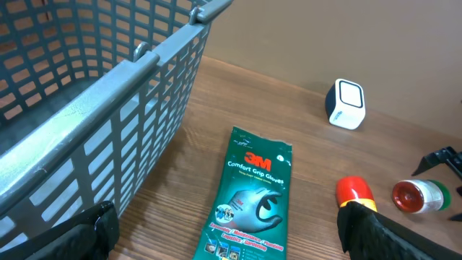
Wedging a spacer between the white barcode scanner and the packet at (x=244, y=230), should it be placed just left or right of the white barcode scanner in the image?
Left
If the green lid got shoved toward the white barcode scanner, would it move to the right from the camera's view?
No
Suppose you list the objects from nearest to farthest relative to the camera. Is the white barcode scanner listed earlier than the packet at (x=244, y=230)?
No
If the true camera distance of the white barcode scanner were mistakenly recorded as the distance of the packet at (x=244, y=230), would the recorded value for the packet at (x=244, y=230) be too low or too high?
Too high
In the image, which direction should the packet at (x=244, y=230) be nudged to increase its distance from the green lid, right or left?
Left
